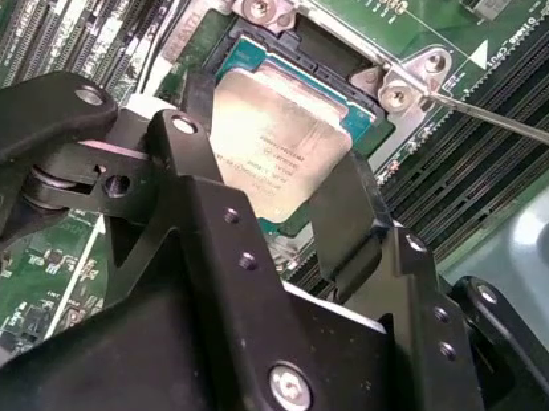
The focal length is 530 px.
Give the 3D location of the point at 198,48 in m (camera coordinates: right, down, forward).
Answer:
(-0.021, -0.042, 0.139)

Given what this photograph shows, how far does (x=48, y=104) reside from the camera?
92 mm

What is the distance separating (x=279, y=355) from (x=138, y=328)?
0.059 feet

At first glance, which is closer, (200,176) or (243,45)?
(200,176)

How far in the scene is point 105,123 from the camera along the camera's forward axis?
0.101m

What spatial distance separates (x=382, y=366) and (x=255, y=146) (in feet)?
0.257

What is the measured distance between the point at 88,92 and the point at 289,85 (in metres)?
0.057

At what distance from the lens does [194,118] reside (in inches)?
4.66

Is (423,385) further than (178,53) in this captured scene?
No

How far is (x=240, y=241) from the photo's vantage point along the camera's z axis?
8.2cm

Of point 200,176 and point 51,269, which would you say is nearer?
point 200,176

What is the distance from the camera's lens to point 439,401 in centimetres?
7.7

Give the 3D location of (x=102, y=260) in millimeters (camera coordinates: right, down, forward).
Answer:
(-61, 20, 185)

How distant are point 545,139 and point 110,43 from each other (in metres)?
0.107

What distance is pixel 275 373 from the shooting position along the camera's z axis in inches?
2.54

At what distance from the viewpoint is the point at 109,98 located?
105 millimetres

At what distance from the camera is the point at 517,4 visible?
5.53 inches

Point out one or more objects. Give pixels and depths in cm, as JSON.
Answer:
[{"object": "thin socket lever", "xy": [540, 135], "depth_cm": 11.7}, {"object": "cpu", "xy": [280, 143], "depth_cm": 14.9}]
